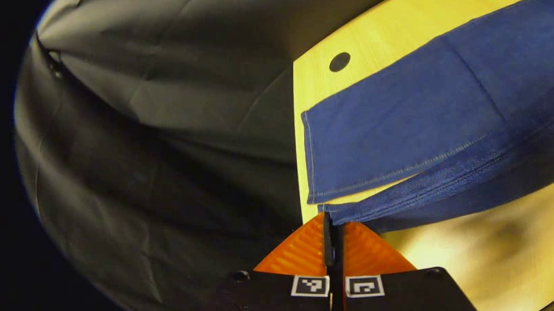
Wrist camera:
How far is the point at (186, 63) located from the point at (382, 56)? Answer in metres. My estimate is 0.473 m.
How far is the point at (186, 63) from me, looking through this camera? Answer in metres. Close to 0.496 m.
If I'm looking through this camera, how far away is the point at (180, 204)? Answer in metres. Around 0.574 m.
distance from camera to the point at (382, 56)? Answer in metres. It's roughly 0.323 m from the lens.
